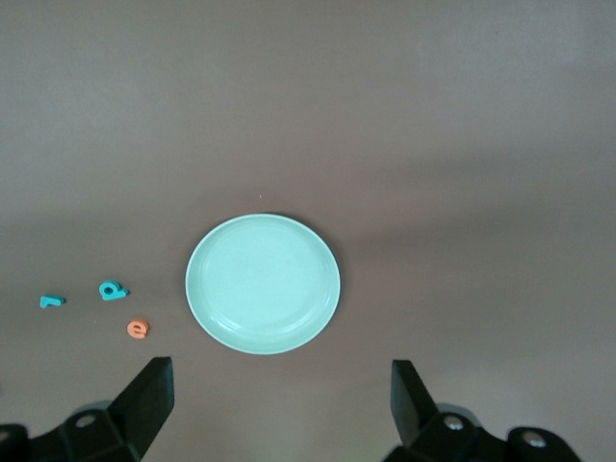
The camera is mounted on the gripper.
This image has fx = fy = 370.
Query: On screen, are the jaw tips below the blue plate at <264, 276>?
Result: yes
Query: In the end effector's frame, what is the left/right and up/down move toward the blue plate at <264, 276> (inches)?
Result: left: 1.9, down: 1.5
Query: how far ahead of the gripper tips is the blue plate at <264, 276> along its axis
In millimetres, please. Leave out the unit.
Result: 334
